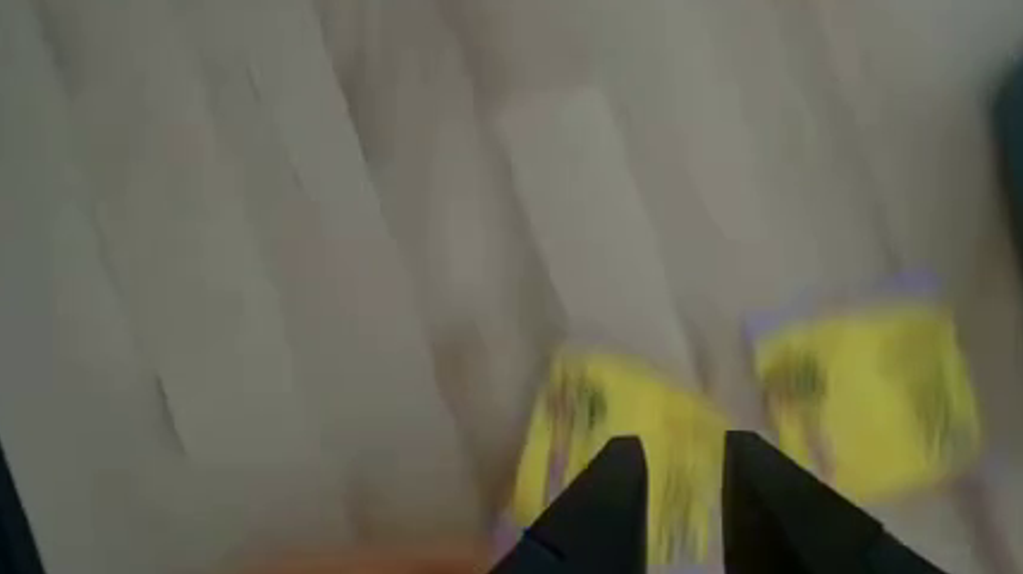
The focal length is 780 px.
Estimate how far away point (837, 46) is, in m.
0.305
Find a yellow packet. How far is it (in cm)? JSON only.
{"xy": [861, 369], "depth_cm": 29.4}
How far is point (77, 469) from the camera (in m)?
0.270
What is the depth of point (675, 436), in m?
0.282
